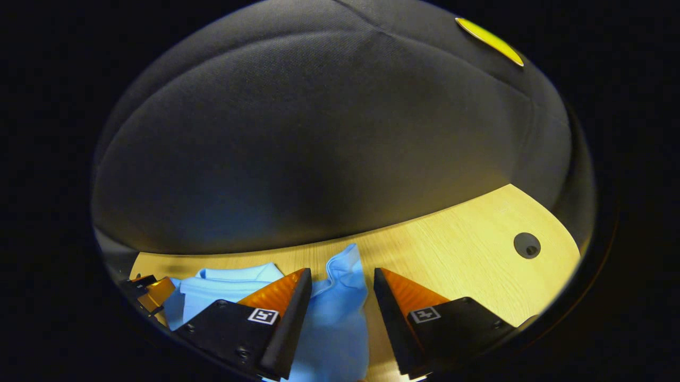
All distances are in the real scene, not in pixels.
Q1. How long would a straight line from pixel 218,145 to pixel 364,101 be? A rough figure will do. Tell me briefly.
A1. approx 0.10 m

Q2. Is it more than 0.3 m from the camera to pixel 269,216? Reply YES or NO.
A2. NO

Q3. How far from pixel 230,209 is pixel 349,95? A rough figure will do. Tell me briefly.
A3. The distance is about 0.15 m.

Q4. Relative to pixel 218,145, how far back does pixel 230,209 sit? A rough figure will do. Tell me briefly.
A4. 0.05 m.

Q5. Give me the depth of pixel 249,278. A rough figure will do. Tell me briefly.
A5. The camera is 0.18 m from pixel 249,278.

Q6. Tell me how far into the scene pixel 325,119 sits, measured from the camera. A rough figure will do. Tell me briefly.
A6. I'd say 0.10 m.

